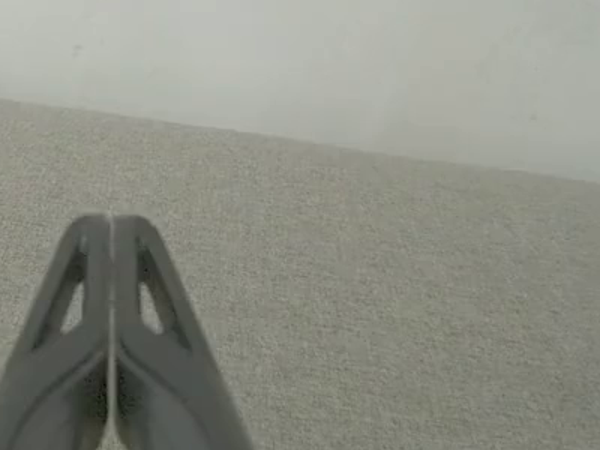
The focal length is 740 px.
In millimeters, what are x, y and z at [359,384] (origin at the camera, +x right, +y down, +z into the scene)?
(21, 61, 296)

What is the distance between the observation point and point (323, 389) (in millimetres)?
288

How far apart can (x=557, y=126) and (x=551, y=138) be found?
0.01m

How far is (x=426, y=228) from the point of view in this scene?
40.0 centimetres

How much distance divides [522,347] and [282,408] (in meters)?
0.12

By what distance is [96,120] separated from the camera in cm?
43.2

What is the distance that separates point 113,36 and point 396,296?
0.975 ft

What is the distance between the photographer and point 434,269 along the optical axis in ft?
1.22

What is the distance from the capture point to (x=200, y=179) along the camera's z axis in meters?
0.39

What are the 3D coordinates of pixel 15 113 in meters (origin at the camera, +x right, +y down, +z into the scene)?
(-0.171, -0.069, 0.421)

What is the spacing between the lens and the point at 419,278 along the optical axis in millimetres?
361

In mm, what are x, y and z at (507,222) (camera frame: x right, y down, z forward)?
(107, -2, 426)

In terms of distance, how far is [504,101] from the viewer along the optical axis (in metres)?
0.56

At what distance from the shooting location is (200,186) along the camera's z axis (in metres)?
0.39

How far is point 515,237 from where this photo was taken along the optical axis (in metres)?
0.41

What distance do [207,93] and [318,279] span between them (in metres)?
0.25

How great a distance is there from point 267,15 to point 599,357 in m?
0.30
